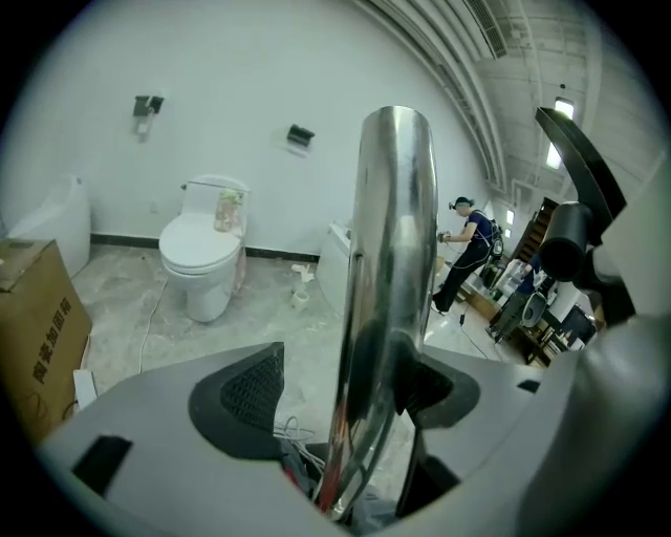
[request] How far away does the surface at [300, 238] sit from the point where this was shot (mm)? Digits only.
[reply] 1456
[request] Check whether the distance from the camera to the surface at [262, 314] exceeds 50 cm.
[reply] Yep.
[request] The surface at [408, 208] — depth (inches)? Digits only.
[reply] 2.9
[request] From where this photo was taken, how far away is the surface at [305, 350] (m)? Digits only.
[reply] 0.791
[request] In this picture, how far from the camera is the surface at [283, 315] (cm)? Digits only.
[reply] 94.0
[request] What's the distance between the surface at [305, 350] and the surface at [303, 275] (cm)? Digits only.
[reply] 71.2
